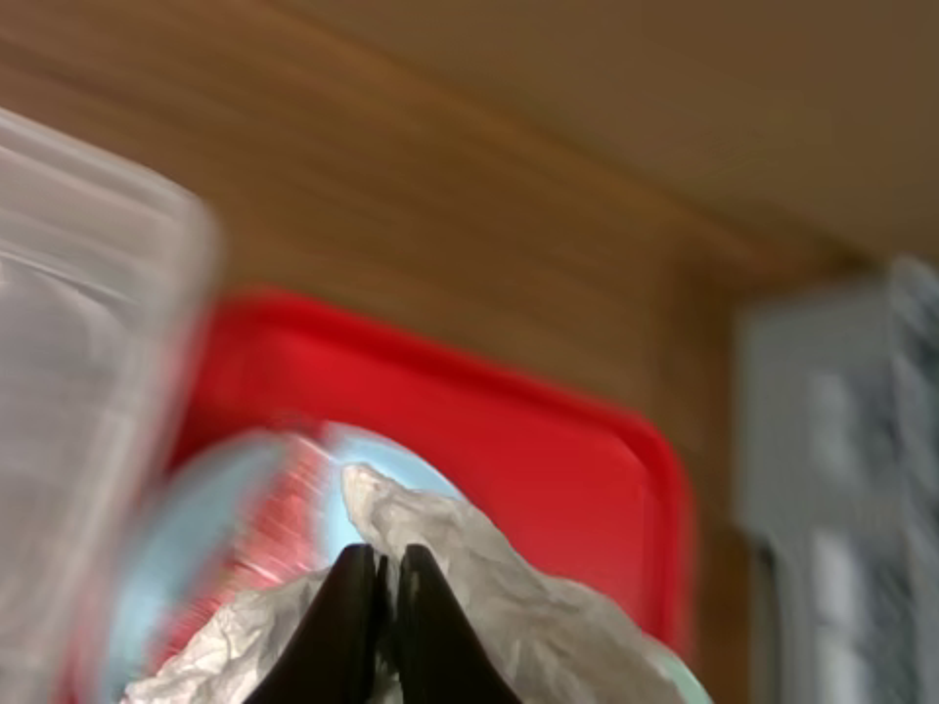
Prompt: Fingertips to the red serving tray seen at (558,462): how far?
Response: 285 mm

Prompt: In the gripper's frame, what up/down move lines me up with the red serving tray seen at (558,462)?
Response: down by 143 mm

